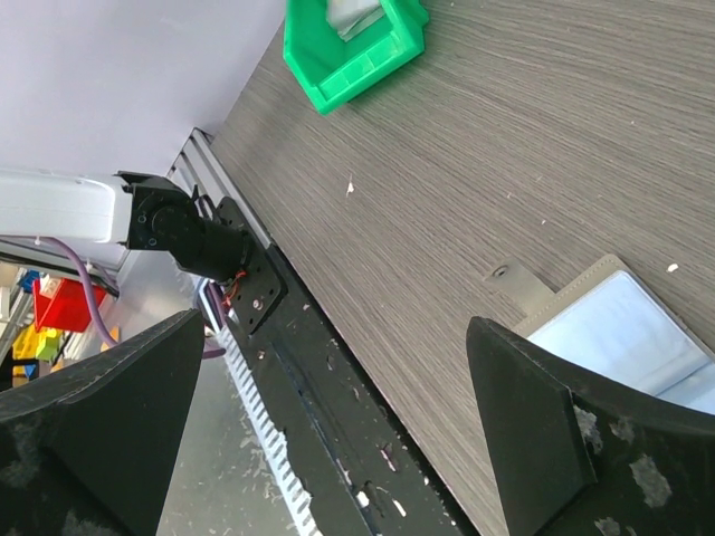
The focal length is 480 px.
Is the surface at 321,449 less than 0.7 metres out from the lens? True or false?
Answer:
True.
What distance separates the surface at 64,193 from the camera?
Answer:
About 0.40 metres.
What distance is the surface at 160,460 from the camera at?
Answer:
About 0.11 metres.
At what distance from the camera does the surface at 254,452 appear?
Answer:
About 0.45 metres.
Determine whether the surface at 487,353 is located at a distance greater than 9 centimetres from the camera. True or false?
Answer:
True.
